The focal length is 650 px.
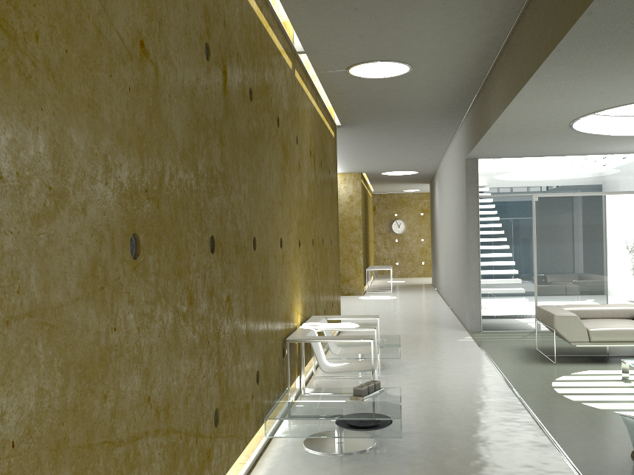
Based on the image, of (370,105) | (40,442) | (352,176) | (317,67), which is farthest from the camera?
(352,176)

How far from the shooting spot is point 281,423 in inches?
181

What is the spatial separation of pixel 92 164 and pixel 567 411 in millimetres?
4585

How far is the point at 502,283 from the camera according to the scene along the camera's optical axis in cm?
1006

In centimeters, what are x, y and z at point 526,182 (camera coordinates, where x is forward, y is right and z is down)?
(1002, 324, -85)

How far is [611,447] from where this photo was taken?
14.4 feet

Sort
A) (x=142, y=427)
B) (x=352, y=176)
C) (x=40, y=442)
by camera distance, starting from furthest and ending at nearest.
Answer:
1. (x=352, y=176)
2. (x=142, y=427)
3. (x=40, y=442)

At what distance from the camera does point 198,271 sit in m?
3.18

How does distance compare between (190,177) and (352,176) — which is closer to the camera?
(190,177)

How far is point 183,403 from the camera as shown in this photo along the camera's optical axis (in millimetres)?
2904

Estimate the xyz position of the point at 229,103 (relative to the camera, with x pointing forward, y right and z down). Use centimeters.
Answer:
(385, -51, -78)

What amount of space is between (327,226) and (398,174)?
32.2ft

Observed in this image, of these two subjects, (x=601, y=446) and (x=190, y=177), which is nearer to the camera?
(x=190, y=177)

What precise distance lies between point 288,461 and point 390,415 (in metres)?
0.75

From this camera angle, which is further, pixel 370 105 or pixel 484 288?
pixel 484 288

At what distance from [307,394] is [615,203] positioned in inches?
273

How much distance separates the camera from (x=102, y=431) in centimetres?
213

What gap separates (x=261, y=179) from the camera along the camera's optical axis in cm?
469

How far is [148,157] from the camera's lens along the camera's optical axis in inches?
102

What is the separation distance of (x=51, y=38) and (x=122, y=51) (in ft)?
1.64

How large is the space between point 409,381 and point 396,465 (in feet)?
8.27

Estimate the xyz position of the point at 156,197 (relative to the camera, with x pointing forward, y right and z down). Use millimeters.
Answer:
(2647, -643, -161)

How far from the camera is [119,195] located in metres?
2.30
